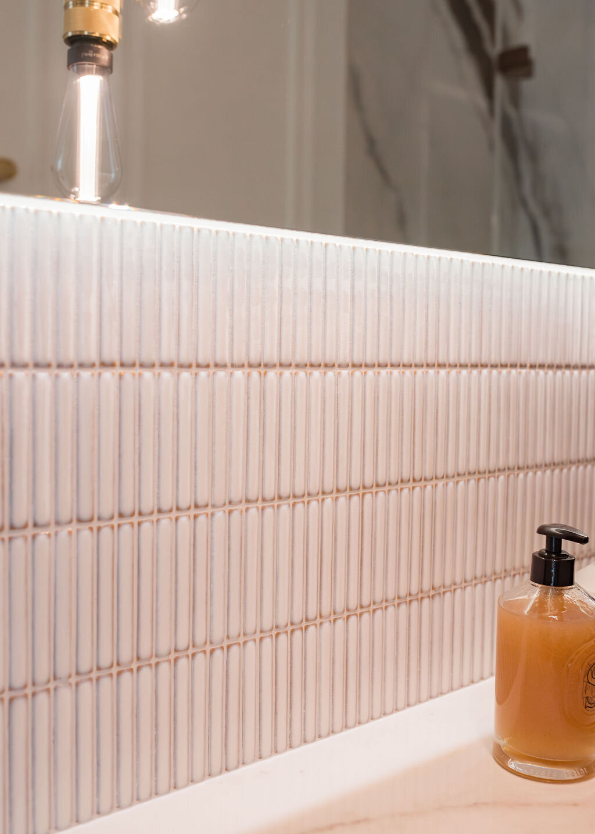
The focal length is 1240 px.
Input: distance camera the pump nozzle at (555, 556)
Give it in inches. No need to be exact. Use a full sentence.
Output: In this image, the depth of the pump nozzle at (555, 556) is roughly 34 inches.
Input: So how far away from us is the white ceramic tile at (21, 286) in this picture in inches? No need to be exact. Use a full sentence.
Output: The distance between the lens and the white ceramic tile at (21, 286) is 29 inches.
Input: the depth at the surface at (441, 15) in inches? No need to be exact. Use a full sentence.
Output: The z-distance from the camera to the surface at (441, 15) is 36 inches.
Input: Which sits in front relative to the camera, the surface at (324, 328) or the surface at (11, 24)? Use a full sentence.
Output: Of the surface at (11, 24) and the surface at (324, 328), the one nearer the lens is the surface at (11, 24).
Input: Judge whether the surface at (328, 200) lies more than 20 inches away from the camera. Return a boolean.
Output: true
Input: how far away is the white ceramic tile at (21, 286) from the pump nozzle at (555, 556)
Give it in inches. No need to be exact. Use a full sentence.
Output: Taking depth into account, the pump nozzle at (555, 556) and the white ceramic tile at (21, 286) are 16 inches apart.
